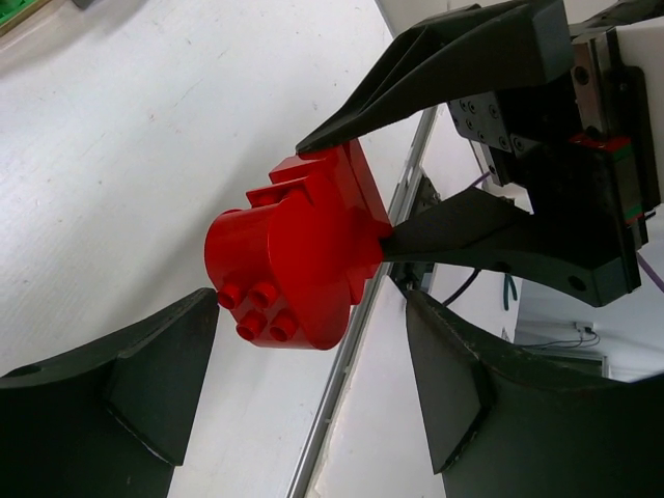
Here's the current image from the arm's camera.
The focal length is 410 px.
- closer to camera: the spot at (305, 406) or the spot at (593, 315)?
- The spot at (305, 406).
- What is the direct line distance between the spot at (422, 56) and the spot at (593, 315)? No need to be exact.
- 2565mm.
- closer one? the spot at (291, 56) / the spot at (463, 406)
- The spot at (463, 406).
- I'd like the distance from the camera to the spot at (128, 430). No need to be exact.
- 86mm.
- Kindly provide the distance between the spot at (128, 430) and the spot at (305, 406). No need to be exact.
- 352mm.
